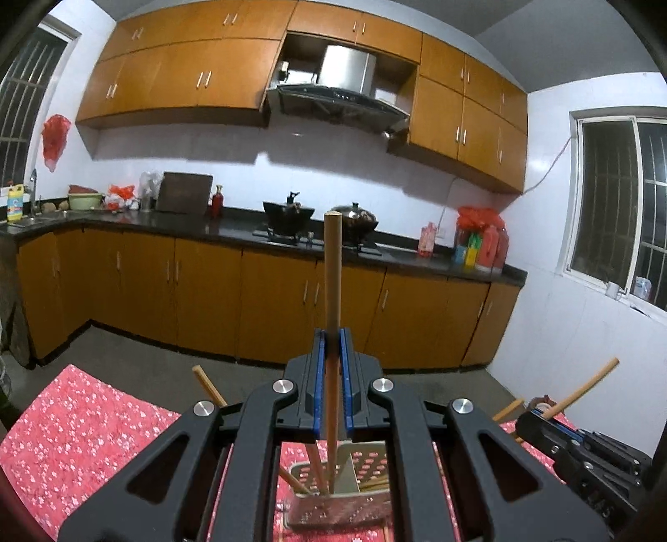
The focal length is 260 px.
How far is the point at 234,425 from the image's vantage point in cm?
6.1

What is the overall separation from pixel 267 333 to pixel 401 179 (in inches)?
56.37

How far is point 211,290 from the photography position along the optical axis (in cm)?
124.0

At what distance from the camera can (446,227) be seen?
1.964m

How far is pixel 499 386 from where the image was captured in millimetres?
1532

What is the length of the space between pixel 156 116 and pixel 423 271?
6.741 ft

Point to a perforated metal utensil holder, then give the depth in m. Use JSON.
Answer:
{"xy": [367, 462], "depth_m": 0.227}

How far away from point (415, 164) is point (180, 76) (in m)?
1.809

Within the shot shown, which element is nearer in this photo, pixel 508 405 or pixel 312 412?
pixel 312 412

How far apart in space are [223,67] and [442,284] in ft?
6.208

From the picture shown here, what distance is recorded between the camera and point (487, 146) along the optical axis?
1466mm

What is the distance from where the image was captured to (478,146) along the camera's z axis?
145.9 centimetres

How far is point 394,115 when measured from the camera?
128.7 centimetres

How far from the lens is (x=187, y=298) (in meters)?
1.229

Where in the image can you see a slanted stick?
(587,387)

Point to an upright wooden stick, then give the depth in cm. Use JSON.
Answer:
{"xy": [333, 271], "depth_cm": 10.6}

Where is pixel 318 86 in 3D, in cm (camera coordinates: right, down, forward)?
(-7.8, -101.2, 115.0)

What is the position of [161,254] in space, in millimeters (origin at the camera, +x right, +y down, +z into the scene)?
(-907, -88, 1144)

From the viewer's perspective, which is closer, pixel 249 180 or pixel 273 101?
pixel 273 101

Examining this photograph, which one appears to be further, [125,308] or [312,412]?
[125,308]
